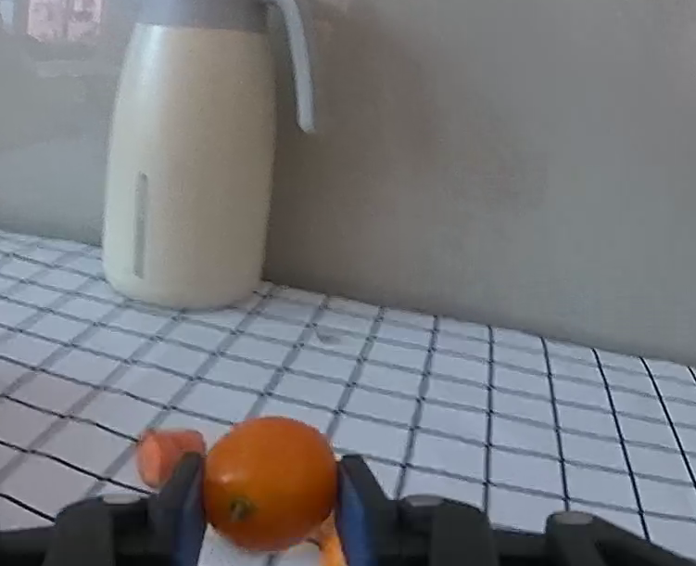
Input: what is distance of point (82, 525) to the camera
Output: 3.3 inches
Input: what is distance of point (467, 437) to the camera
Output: 16.2 inches
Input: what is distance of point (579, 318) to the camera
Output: 22.8 inches
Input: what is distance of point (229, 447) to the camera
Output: 5.3 inches
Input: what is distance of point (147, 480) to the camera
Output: 12.4 inches
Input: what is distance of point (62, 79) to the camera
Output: 23.9 inches
